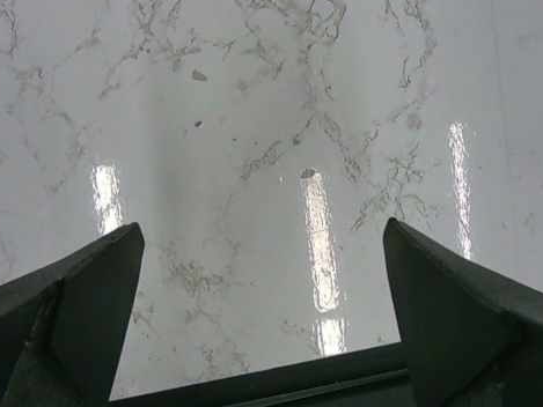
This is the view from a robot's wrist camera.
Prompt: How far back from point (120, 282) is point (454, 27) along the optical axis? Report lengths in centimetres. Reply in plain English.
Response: 21.7 centimetres more distance.

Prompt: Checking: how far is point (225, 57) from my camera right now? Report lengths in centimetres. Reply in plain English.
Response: Roughly 31.5 centimetres from the viewpoint.

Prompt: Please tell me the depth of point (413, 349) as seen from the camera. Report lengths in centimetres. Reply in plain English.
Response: Around 12.4 centimetres.

